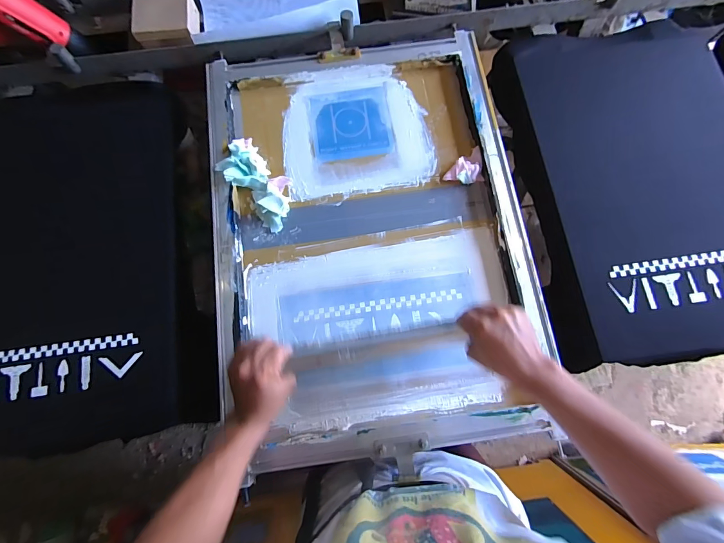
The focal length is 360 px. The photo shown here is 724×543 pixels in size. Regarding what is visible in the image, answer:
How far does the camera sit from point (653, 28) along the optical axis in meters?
0.791

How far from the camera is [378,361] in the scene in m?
0.587

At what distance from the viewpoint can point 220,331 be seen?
59.8 cm

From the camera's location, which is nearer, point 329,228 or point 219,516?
point 219,516

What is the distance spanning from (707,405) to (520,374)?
5.565ft

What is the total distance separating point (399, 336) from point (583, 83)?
2.195 feet

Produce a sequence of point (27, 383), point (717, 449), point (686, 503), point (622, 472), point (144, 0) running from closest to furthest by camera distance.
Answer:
point (686, 503) → point (622, 472) → point (27, 383) → point (144, 0) → point (717, 449)

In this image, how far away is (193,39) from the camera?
72.4 centimetres

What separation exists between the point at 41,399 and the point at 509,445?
150.3 cm

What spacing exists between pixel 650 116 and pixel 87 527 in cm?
222.8

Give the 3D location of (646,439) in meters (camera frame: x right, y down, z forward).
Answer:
(0.301, 0.178, 0.383)

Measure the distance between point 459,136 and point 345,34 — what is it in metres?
0.314

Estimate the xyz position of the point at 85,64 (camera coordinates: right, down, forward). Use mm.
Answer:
(-558, -418, 733)

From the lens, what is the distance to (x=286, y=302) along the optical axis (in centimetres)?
62.5

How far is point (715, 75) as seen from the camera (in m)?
0.743

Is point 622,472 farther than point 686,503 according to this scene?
Yes

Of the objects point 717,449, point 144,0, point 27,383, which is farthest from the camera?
point 717,449

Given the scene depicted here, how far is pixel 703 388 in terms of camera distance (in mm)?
1519

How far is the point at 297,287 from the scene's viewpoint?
2.071 feet

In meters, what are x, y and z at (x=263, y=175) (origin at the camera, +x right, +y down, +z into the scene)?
(-0.184, -0.179, 0.678)

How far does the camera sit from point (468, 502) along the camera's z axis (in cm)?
39.8

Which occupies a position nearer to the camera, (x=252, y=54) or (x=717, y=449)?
(x=252, y=54)

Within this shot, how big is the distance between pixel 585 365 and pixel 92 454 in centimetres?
174.3
